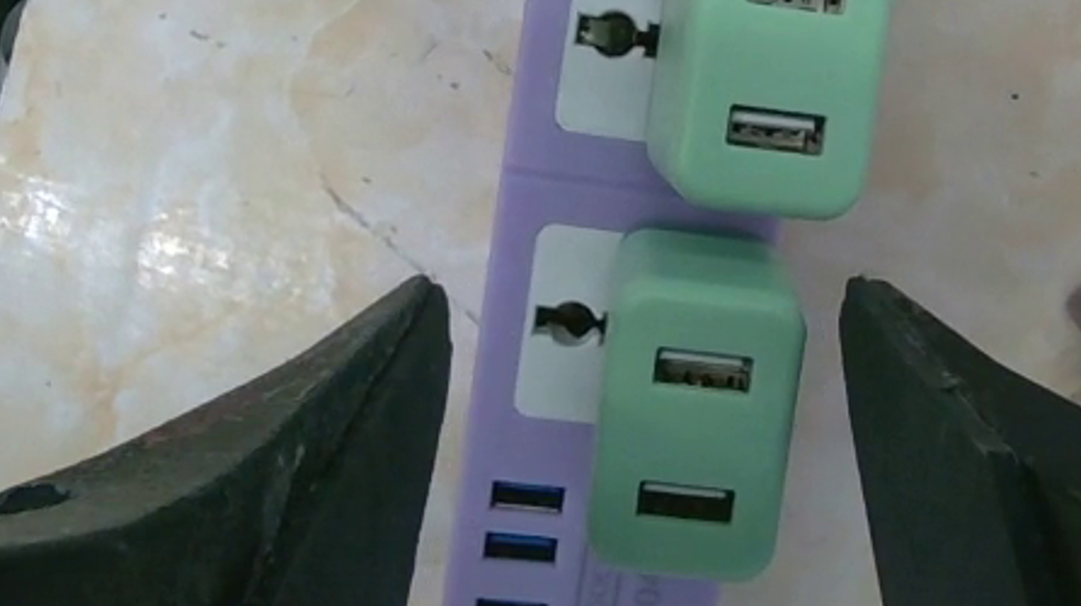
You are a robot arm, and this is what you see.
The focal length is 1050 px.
Toward which side of the image, left or right, must the green USB plug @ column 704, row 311 move to be horizontally centred?
=> Left.
Assess: is the green USB plug narrow enough for a finger spread of 2.1 inches?
=> Yes.
